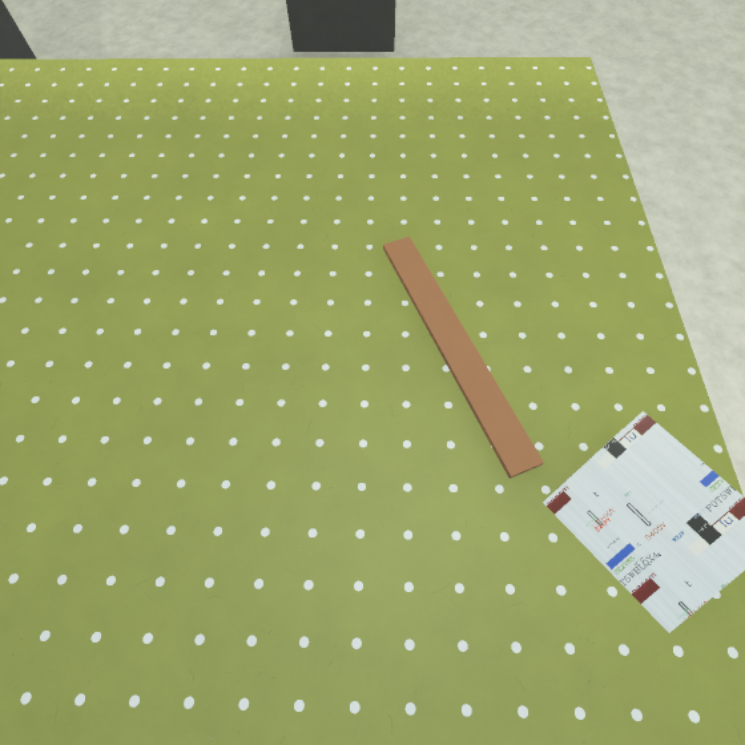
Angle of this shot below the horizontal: 61 degrees
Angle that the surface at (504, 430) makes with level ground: 0 degrees
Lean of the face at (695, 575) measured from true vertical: 65 degrees
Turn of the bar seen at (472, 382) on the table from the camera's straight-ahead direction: 20 degrees
